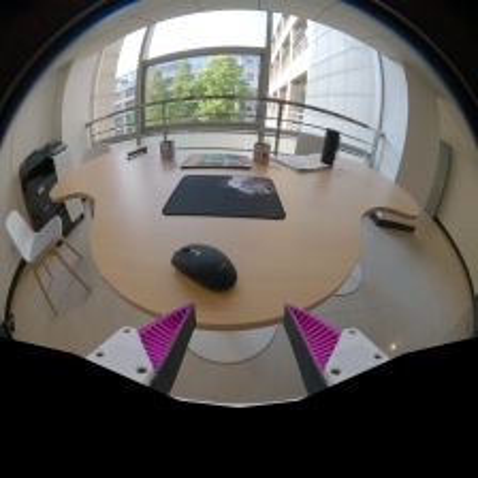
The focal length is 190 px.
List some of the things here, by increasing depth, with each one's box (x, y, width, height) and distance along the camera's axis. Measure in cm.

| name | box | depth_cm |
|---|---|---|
| black computer mouse | [171, 243, 66, 49] | 26.1 |
| black mouse pad | [162, 175, 124, 45] | 49.0 |
| book | [181, 154, 71, 15] | 73.1 |
| black cylindrical speaker | [322, 128, 17, 36] | 80.7 |
| book | [271, 154, 60, 17] | 82.4 |
| white chair | [81, 143, 30, 75] | 124.6 |
| white chair | [294, 132, 30, 24] | 150.2 |

